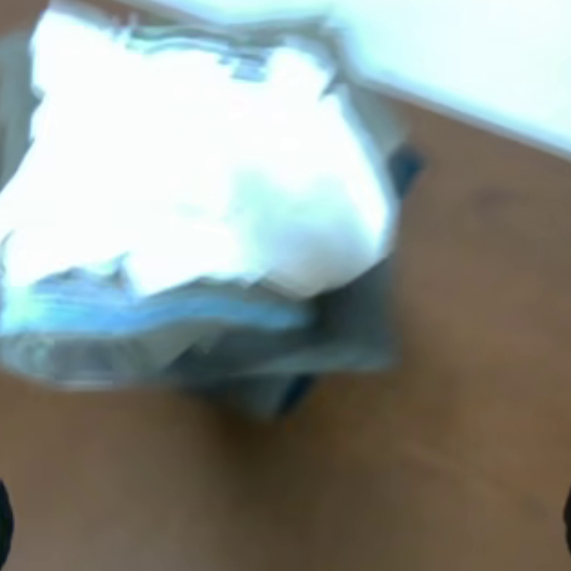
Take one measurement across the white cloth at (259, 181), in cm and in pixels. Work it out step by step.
Physical size ≈ 22.3 cm
Edge pixels: (32, 144), (395, 204)
Size in the image = √((395 - 32)² + (204 - 144)²) = 368 px
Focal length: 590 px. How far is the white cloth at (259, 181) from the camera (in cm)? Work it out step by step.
Depth = focal length · physical size / size in the image = 590 · 22.3 / 368 = 35.8 cm
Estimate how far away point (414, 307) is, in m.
0.461
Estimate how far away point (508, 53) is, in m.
0.509
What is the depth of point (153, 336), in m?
0.326
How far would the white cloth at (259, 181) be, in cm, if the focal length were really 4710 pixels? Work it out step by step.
Depth = focal length · physical size / size in the image = 4710 · 22.3 / 368 = 285.4 cm
